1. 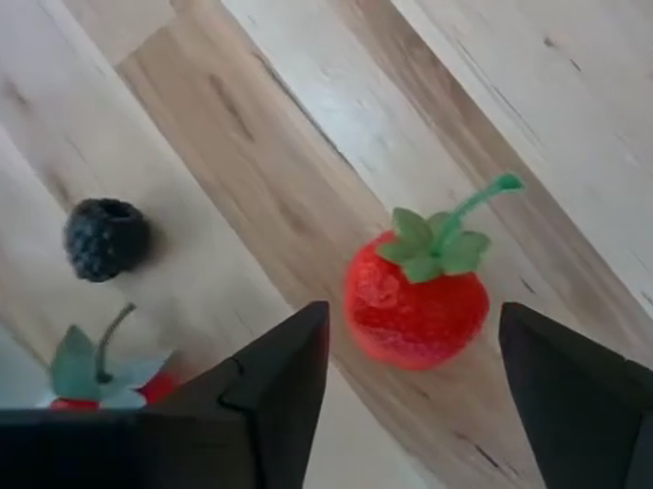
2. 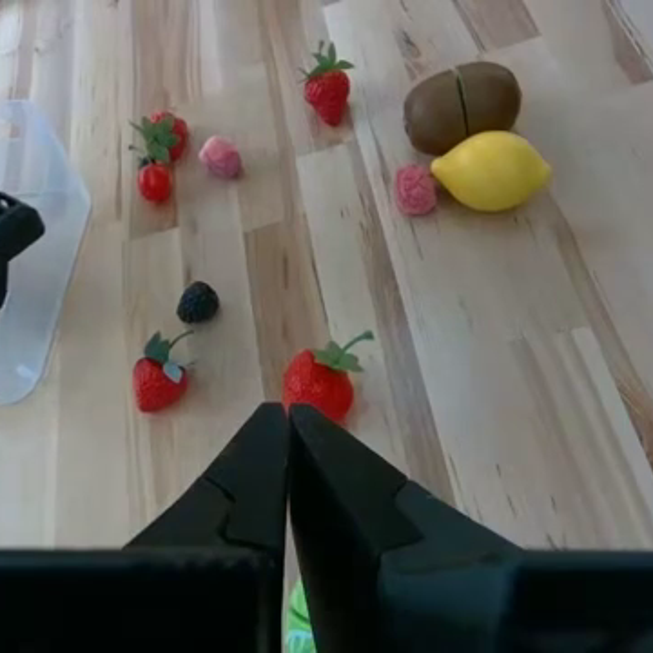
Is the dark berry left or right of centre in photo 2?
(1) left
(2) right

1

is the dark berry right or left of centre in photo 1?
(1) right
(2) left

2

